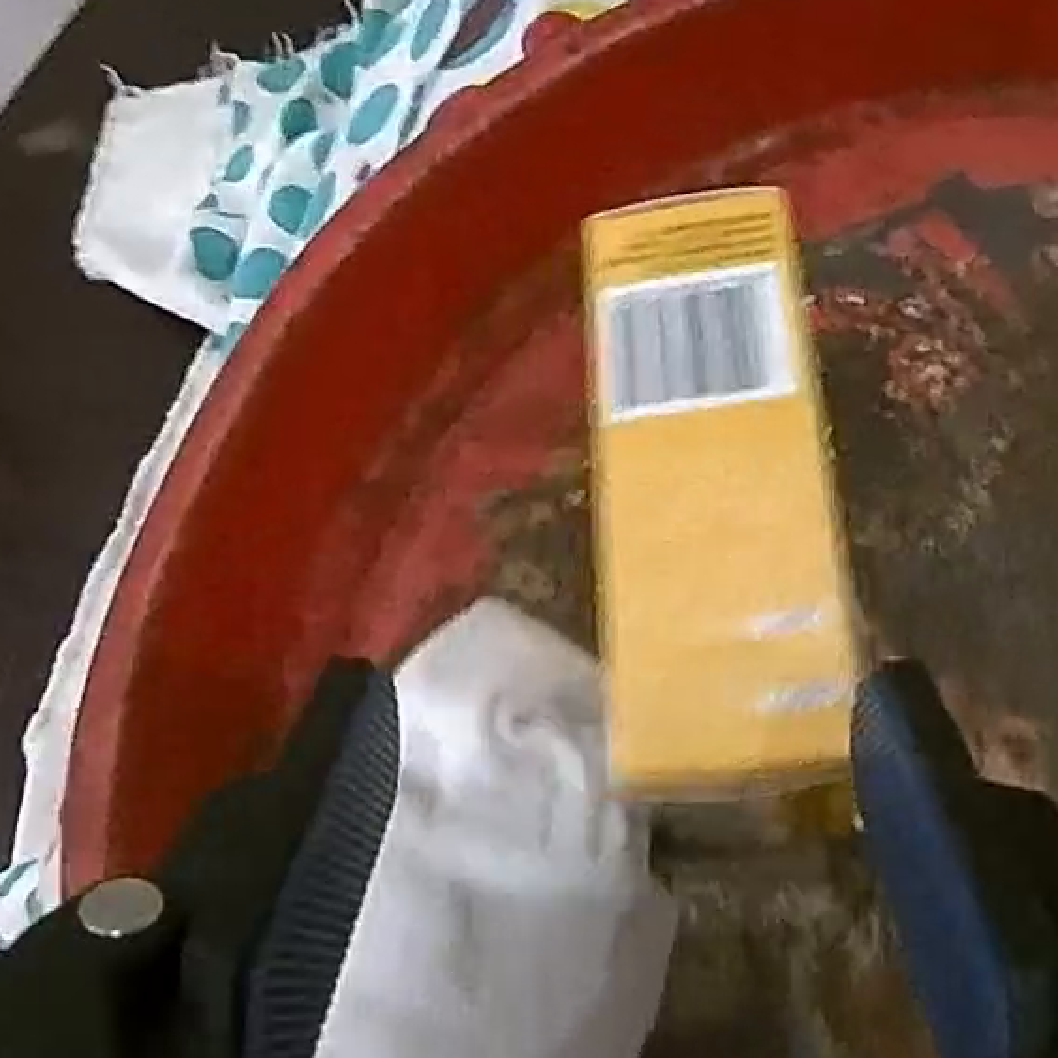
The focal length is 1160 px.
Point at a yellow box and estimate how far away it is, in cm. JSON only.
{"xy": [707, 504], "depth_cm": 14.5}
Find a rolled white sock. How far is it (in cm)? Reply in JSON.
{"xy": [493, 957], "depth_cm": 12.2}
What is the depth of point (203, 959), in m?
0.07
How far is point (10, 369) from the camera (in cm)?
43.7
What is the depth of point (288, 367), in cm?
18.8
